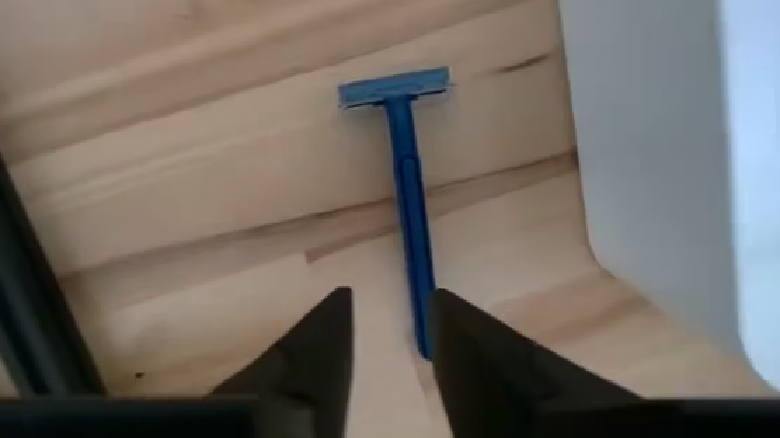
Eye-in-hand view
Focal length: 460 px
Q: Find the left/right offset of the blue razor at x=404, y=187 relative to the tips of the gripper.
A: Right: 0.4in.
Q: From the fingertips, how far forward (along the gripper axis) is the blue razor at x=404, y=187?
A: 2.7in.
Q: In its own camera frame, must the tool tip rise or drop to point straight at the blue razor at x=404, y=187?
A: Up.
